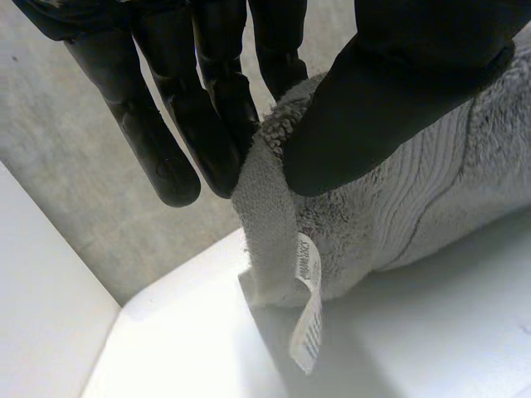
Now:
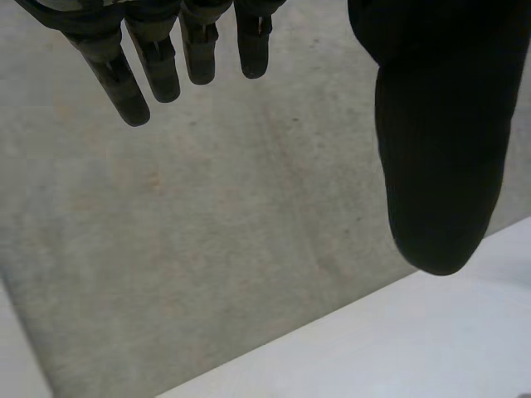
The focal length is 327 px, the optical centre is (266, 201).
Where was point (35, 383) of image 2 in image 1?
[70, 257]
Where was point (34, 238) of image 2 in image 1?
[25, 118]
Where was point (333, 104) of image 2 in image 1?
out of view
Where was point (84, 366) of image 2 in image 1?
[112, 242]
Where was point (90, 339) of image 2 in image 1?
[111, 215]
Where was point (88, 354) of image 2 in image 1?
[113, 229]
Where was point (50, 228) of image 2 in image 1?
[38, 105]
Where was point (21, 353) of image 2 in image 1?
[47, 231]
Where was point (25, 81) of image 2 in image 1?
out of view
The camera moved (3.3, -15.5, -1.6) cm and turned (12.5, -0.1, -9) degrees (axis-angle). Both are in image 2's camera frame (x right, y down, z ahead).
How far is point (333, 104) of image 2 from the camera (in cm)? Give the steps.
Match in image 1: out of view, so can't triangulate
Depth: about 72.3 cm
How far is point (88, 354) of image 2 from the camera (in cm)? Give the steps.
Match in image 1: (113, 229)
Lens distortion: small
Without the rotation = (113, 229) rotated by (-12.5, 0.1, 9) degrees = (100, 277)
Disparity in y = 277 - 354 = -77 px
Pixels from centre = 277 - 201 = 76 px
Depth = (focal length * move down - pixels from centre * move ahead) / disparity = (327 * (-15.5) - 76 * (-1.6)) / (-77) = (-5068.5 - (-121.6)) / (-77) = -4946.9 / (-77) = 64.2 cm
